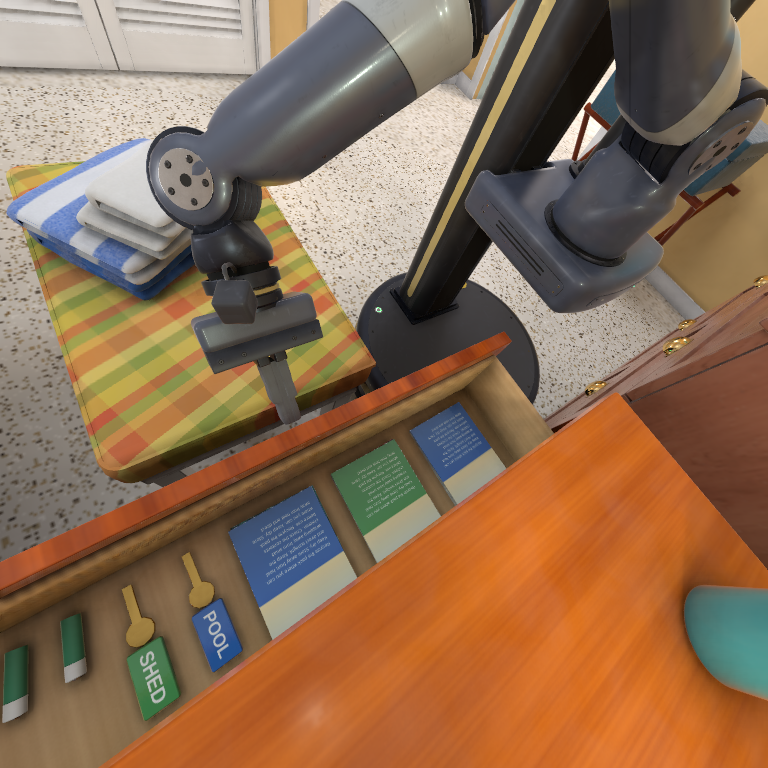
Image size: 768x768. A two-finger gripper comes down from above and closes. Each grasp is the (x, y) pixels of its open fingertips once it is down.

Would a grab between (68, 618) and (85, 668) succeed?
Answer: No

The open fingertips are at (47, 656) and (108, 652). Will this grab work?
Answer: Yes

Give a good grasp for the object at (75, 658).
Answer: [[51, 657], [101, 635]]

